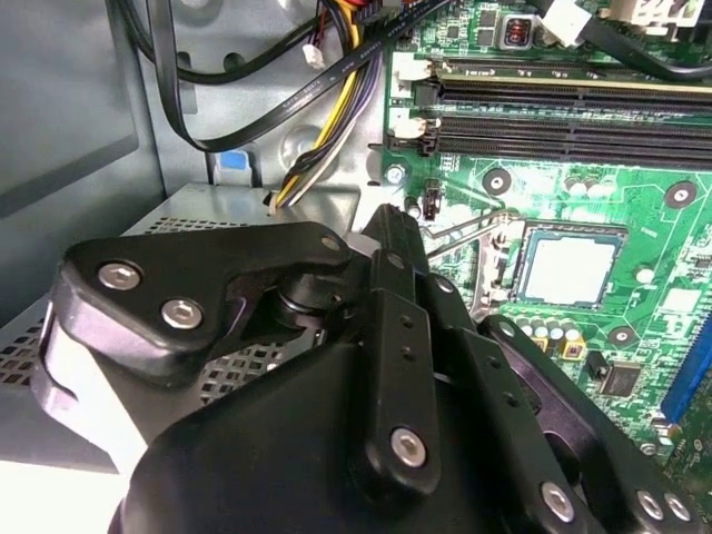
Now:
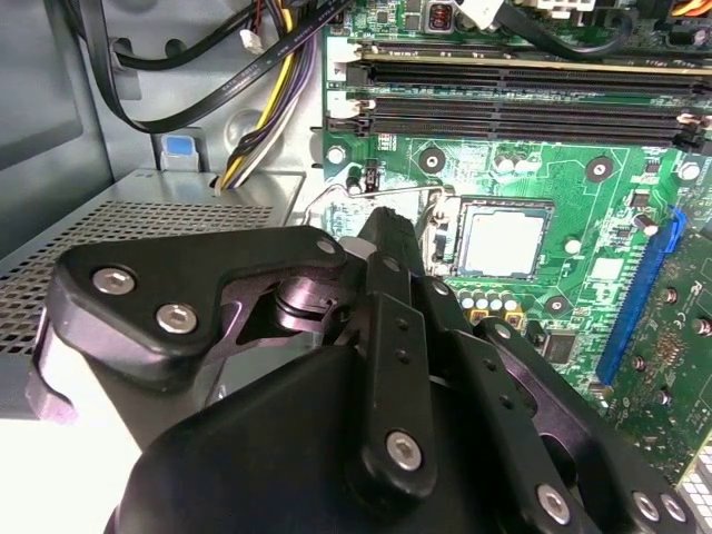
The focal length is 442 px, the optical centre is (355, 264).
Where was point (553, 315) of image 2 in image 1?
[617, 346]
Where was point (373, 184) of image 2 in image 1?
[433, 205]
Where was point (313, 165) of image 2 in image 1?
[369, 182]
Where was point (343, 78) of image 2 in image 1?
[407, 95]
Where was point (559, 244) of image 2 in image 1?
[629, 272]
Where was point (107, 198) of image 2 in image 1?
[161, 215]
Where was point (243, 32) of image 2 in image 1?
[306, 47]
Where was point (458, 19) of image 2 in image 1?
[538, 35]
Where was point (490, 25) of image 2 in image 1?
[573, 41]
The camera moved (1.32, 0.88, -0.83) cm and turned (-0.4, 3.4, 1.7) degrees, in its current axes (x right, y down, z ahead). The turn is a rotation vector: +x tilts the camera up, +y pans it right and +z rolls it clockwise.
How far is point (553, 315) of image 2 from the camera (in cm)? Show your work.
Match in image 1: (617, 346)
Lens distortion: small
Without the rotation = (617, 346) rotated by (0.4, -3.4, -1.7) degrees = (585, 333)
Disparity in x = 585 - 553 = 32 px
Pixels from centre = 585 - 355 = 230 px
Depth = (focal length * move right - pixels from centre * move ahead) / disparity = (442 * 1.32 - 230 * (-0.83)) / 32 = (583.44 - (-190.9)) / 32 = 774.34 / 32 = 24.2 cm
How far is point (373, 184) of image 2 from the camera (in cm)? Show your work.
Match in image 1: (433, 205)
Lens distortion: small
Without the rotation = (433, 205) rotated by (0.4, -3.4, -1.7) degrees = (404, 200)
Disparity in x = 404 - 373 = 31 px
Pixels from centre = 404 - 355 = 49 px
Depth = (focal length * move right - pixels from centre * move ahead) / disparity = (442 * 1.32 - 49 * (-0.83)) / 31 = (583.44 - (-40.67)) / 31 = 624.11 / 31 = 20.1 cm
